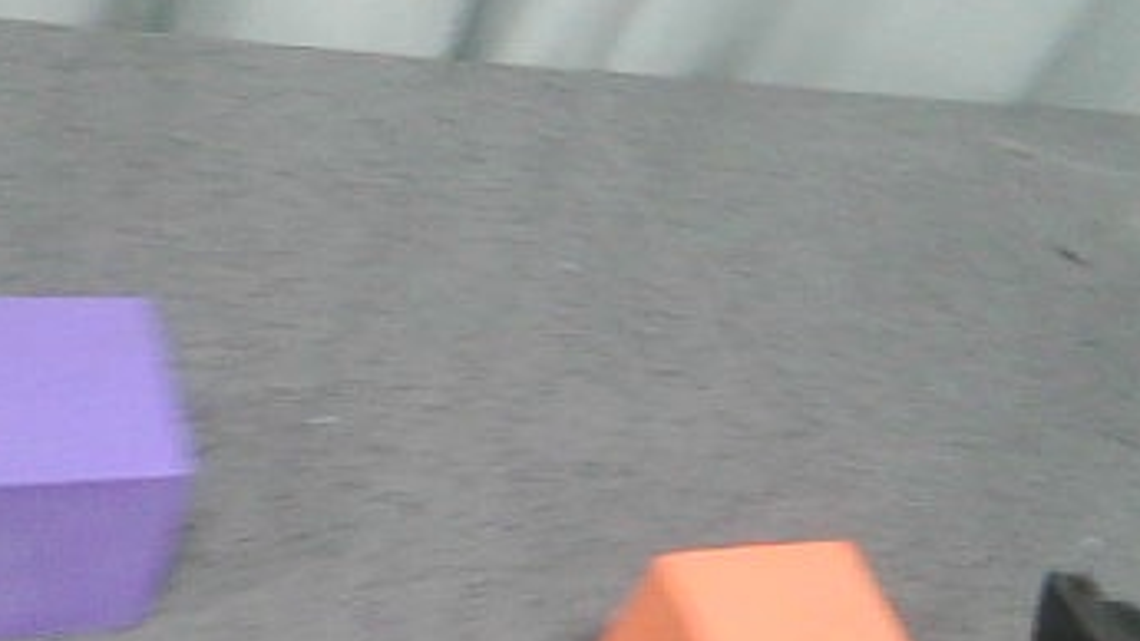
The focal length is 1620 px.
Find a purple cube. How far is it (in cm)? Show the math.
Pixel: (44, 451)
Edges: (41, 299), (41, 632)
Apparent span = 632 − 299 = 333 px
Real span ≈ 8.3 cm
Distance from the camera = focal length × real span ÷ apparent span = 1620 × 8.3 ÷ 333 = 40.4 cm
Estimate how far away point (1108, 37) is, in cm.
79.5
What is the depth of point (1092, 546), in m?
0.561
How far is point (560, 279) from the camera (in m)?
0.580
